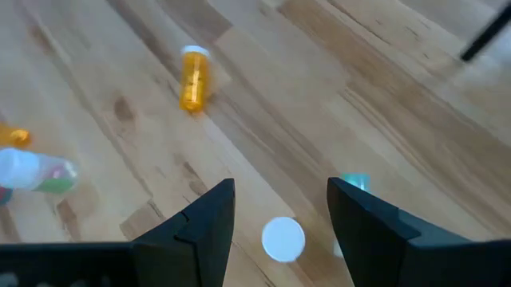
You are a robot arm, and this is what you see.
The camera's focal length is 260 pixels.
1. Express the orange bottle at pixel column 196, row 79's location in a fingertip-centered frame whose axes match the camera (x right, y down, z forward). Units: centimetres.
(-7.5, -8.4, 14.9)
